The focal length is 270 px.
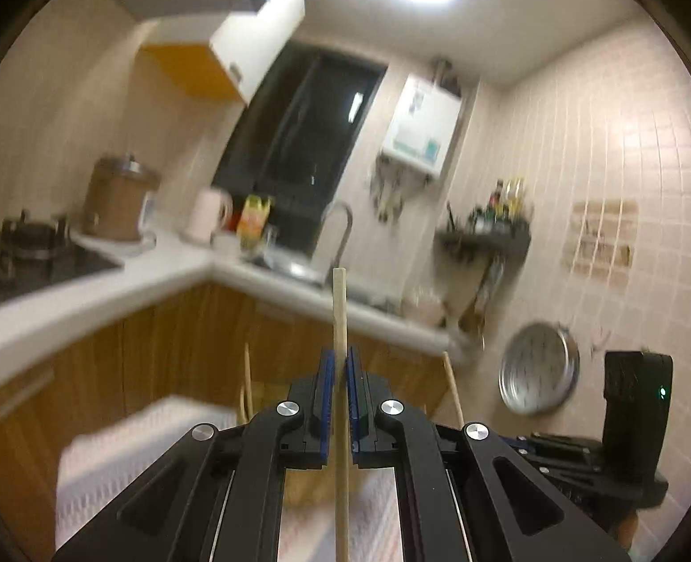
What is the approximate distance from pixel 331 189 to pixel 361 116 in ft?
1.606

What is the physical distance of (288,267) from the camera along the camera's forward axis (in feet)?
4.453

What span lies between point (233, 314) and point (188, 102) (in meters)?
1.157

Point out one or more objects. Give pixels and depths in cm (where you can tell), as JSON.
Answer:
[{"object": "basket", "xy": [271, 403]}, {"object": "wooden chopstick", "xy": [340, 314]}, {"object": "rice cooker", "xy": [118, 203], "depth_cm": 56.8}, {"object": "kettle", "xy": [207, 217], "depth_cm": 102.2}, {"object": "metal steamer tray", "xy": [539, 368], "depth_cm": 62.5}]

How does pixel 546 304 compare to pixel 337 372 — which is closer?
pixel 337 372

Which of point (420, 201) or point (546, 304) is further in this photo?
point (420, 201)

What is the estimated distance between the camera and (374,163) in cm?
143.8

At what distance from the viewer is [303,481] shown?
239 mm

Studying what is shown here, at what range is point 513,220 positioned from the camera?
0.858 metres

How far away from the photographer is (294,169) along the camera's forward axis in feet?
4.828

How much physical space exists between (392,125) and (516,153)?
660mm

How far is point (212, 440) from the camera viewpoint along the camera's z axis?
2.34 inches

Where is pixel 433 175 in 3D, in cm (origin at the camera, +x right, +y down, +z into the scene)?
(47.6, -57.2, 134.9)

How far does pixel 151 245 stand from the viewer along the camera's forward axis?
29.35 inches

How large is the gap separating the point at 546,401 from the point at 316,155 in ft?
5.179

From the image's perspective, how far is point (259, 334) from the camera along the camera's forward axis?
0.925 metres

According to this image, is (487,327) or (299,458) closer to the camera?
(299,458)

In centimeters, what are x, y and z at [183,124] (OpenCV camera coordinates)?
(-83.6, -82.2, 106.0)
